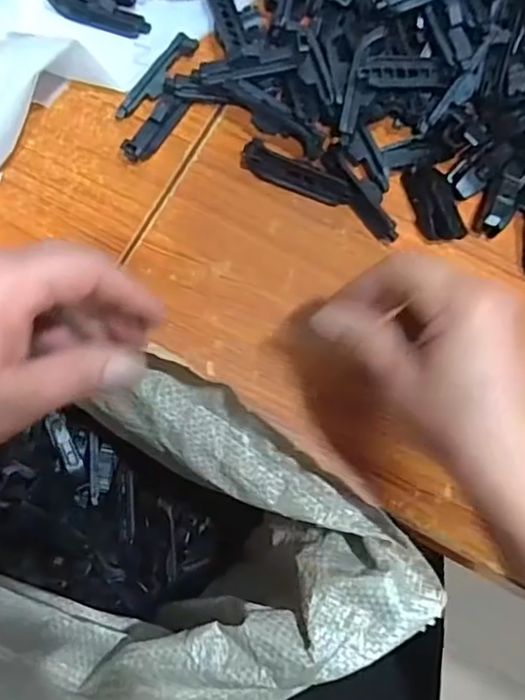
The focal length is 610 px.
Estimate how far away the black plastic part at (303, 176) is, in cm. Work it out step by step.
Opposite edges: (241, 153), (352, 195)
Real size ≈ 7.8 cm
Size in the image = √((352 − 241)² + (195 − 153)²) = 119 px
Depth = focal length × real size / size in the image = 610 × 7.8 / 119 = 40.0 cm
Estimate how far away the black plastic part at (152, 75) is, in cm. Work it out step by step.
Opposite edges: (190, 38), (122, 119)
Real size ≈ 7.3 cm
Size in the image = √((190 − 122)² + (119 − 38)²) = 106 px
Depth = focal length × real size / size in the image = 610 × 7.3 / 106 = 42.0 cm
